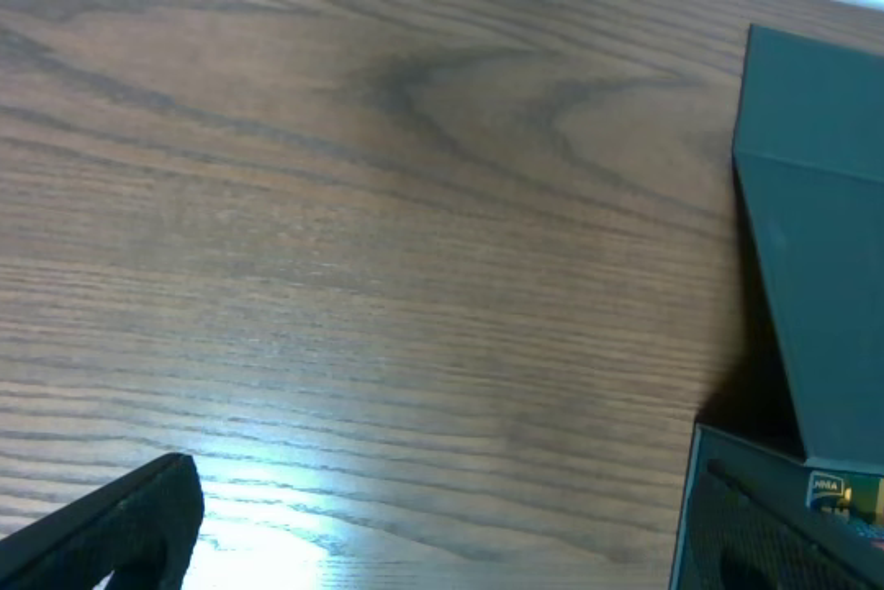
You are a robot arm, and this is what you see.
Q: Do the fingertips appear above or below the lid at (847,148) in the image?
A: below
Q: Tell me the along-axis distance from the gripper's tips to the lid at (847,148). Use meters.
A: 0.266m
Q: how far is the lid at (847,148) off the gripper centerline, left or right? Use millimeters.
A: 254mm to the right
